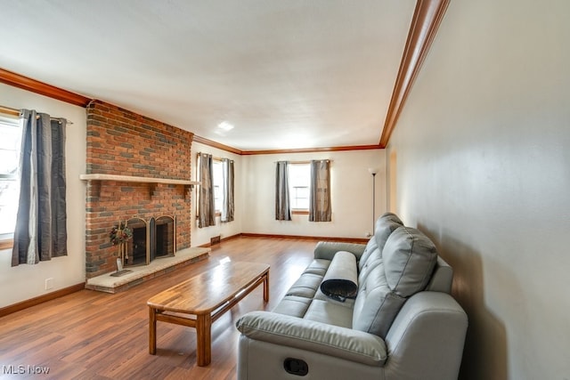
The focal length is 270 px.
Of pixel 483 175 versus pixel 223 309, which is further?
pixel 223 309

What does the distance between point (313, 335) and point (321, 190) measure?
5792 millimetres

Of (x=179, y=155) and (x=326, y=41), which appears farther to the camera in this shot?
(x=179, y=155)

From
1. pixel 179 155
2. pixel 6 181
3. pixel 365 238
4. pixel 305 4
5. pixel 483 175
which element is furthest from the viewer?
pixel 365 238

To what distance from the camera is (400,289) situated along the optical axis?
1304 mm

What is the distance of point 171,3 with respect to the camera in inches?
67.4

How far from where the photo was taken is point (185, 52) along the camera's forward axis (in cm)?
230

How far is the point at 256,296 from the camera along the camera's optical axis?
3248mm

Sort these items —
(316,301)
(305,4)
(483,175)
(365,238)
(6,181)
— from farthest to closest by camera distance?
(365,238), (6,181), (316,301), (305,4), (483,175)

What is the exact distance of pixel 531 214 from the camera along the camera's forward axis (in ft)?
2.63

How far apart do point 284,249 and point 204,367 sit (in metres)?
3.98

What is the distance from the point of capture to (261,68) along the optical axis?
2.56m

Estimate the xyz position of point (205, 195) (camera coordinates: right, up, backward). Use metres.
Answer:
(-1.72, -0.12, -5.86)

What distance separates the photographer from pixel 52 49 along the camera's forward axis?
2266 millimetres

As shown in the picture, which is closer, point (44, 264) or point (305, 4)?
point (305, 4)

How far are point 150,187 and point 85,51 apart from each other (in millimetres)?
2449

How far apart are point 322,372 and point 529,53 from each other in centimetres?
142

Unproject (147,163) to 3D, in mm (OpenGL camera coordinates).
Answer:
(-2215, 430, -4367)

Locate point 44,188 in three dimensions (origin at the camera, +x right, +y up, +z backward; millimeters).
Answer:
(-2676, 20, -3014)

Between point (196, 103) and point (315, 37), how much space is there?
2.06 metres

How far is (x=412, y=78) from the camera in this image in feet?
8.37

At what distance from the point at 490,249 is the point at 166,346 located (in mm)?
2373

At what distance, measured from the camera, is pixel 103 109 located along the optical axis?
143 inches
